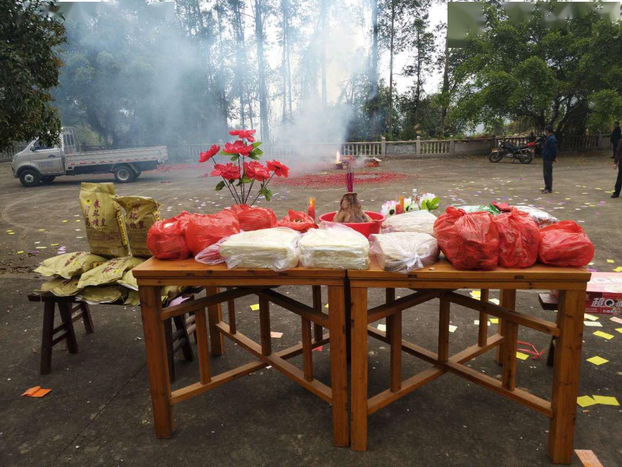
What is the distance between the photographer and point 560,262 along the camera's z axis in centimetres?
201

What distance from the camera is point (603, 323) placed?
3.55m

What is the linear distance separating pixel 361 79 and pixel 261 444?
27.3m

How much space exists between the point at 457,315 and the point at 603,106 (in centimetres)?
1756

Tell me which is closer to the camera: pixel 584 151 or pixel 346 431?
pixel 346 431

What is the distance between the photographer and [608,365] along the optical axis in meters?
2.93

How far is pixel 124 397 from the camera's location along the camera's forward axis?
2783 mm

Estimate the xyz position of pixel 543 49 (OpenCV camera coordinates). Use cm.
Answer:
(1008, -794, 1850)

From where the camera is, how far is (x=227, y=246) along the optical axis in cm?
217

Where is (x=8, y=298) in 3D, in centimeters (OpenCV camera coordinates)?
(-315, 67, 445)

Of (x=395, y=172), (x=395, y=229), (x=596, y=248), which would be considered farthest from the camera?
(x=395, y=172)

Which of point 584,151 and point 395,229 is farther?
point 584,151

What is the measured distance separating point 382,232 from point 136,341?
2.26 m

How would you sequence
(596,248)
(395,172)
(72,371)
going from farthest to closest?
1. (395,172)
2. (596,248)
3. (72,371)

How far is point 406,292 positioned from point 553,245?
2594 mm

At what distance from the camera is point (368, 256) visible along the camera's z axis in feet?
7.00

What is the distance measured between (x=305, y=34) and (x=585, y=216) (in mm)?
23692

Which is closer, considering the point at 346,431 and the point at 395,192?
the point at 346,431

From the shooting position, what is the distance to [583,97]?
62.3ft

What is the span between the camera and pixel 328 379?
296 centimetres

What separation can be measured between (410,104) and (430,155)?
6277 mm

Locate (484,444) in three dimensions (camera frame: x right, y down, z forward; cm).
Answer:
(91, 111, 225)

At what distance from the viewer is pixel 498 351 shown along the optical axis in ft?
10.1
